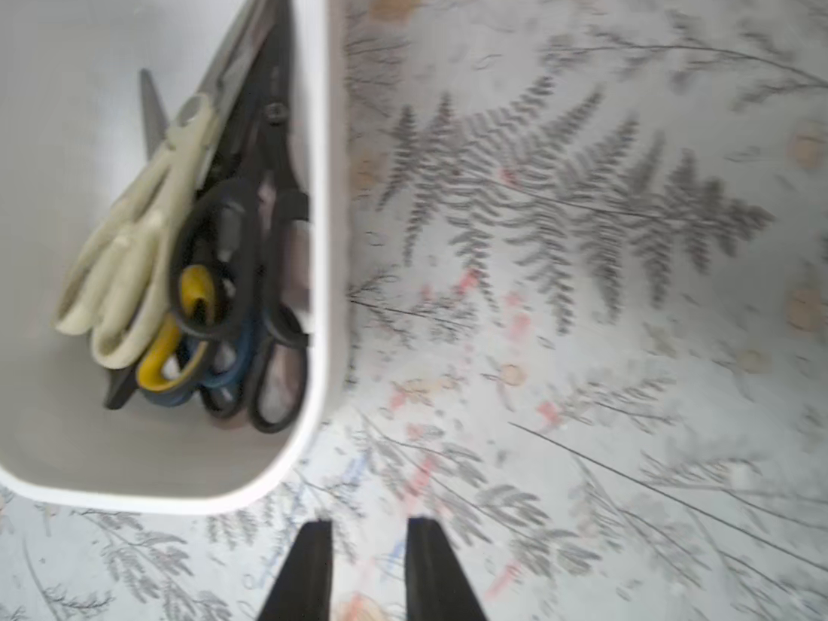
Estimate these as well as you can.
The vertical component of the black scissors @ x=257, y=135's offset from the gripper axis, in the wrist image, is thirty millimetres up.
In the gripper's forward direction, the gap from the tips to the black scissors @ x=257, y=135 measures one hundred seventy-three millimetres.
The lateral correction needed for the black scissors @ x=257, y=135 is to the left.
